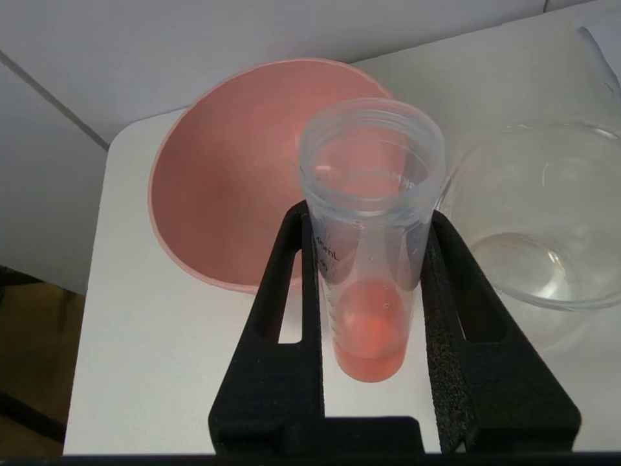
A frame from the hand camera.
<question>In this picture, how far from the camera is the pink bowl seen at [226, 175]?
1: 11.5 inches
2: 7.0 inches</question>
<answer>1</answer>
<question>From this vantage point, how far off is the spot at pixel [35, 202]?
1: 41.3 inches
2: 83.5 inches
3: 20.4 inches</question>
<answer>3</answer>
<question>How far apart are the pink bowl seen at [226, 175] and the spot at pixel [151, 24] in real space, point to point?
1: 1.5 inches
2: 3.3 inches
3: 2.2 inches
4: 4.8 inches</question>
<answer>4</answer>
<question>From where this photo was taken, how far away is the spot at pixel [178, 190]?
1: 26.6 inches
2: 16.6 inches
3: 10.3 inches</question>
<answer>3</answer>
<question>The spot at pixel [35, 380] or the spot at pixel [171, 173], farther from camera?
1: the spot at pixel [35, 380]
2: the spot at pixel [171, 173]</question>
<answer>1</answer>
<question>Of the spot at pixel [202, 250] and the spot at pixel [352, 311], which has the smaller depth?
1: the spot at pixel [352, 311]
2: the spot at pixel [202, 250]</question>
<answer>1</answer>
